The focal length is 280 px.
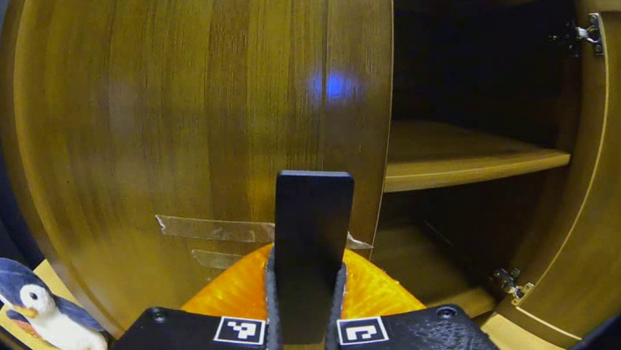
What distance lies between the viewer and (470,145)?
246mm

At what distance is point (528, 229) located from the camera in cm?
26.6

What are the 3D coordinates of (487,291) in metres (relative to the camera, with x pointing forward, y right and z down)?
(0.330, 0.264, 0.220)

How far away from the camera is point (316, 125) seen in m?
0.14

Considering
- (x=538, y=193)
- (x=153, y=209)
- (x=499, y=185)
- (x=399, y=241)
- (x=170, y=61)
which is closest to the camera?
(x=170, y=61)

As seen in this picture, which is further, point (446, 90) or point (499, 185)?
point (446, 90)

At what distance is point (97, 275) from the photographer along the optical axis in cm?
17.1

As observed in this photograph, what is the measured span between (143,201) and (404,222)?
53.8 centimetres

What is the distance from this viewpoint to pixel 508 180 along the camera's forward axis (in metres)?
0.31

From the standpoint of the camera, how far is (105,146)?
5.05 inches

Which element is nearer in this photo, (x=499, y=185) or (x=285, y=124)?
(x=285, y=124)

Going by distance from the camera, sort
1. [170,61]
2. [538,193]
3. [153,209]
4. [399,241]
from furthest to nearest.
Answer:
1. [399,241]
2. [538,193]
3. [153,209]
4. [170,61]

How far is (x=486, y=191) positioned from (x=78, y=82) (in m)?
0.47

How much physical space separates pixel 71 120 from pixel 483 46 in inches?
18.89

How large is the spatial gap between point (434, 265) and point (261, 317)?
0.43m

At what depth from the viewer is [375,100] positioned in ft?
0.43

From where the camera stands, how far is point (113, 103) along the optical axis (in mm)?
119

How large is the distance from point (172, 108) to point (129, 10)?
6.7 cm

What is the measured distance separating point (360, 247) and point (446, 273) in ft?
1.15

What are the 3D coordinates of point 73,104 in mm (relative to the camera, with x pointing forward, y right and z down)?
(115, -139, -38)

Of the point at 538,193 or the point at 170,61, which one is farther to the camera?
the point at 538,193

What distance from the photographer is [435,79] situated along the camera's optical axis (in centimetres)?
45.0

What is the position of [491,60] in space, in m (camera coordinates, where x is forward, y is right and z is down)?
(0.305, 0.262, -0.169)
